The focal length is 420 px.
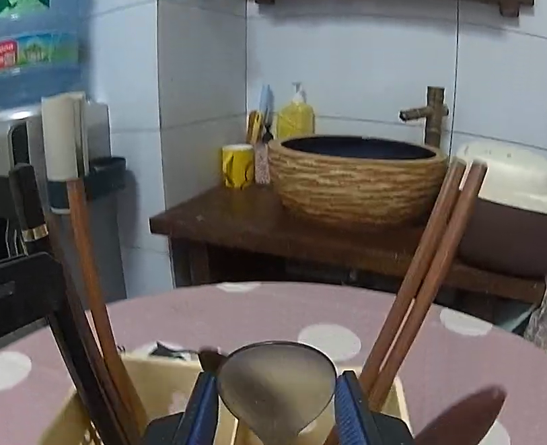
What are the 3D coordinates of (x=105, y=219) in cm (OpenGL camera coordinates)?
(-40.8, 1.7, -95.6)

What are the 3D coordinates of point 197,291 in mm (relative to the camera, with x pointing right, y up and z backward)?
(-103, -92, -549)

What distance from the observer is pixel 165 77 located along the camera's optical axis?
0.853m

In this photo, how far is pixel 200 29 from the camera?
928mm

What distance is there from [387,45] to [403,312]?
0.998 metres

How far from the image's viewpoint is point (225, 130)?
1.106m

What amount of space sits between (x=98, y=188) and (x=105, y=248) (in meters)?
0.223

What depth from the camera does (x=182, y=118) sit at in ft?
3.054

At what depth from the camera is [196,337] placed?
45.0 cm

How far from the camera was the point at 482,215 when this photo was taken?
1.892ft

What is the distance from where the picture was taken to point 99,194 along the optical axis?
0.802 metres

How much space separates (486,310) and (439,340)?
287 millimetres

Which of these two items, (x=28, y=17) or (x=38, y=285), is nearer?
(x=38, y=285)

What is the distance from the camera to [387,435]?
0.278 feet

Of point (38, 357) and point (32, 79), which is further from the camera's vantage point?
point (32, 79)

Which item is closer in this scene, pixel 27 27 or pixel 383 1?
pixel 27 27

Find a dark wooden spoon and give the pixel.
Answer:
[467,417]

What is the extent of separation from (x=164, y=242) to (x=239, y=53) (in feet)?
1.880
